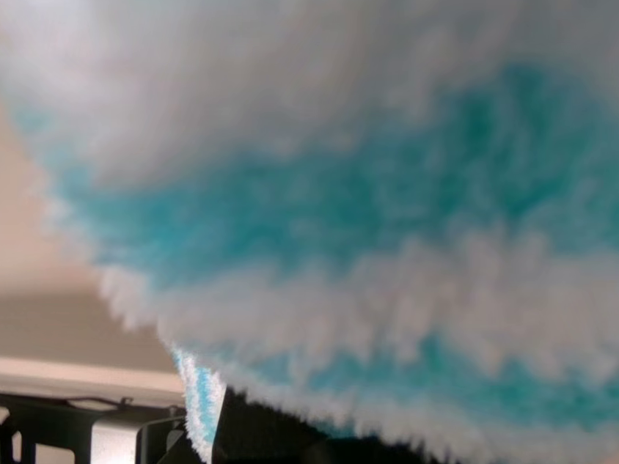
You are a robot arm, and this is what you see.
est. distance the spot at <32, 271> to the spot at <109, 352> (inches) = 6.7
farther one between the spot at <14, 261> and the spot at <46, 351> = spot at <14, 261>
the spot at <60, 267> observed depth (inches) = 20.1
